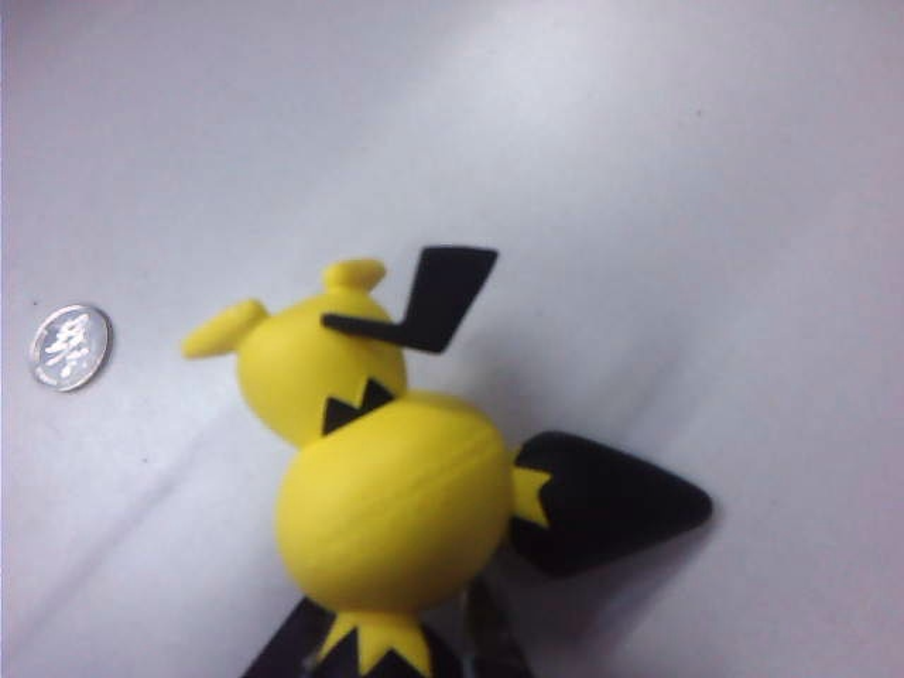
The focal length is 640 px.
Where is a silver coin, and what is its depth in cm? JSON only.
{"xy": [69, 346], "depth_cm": 13.3}
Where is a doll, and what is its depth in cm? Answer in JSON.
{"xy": [383, 482], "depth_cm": 7.8}
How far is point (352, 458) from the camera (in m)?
0.080
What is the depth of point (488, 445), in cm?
8.5
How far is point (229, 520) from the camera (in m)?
0.115
